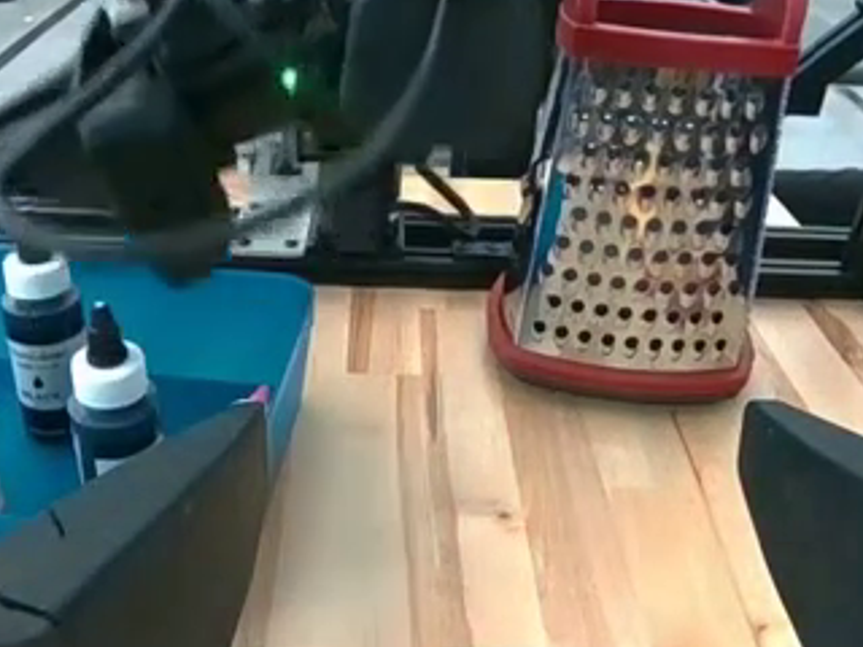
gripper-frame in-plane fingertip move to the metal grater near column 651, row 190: Right: 9.8cm, down: 5.2cm.
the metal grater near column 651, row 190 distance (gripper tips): 35.3cm.
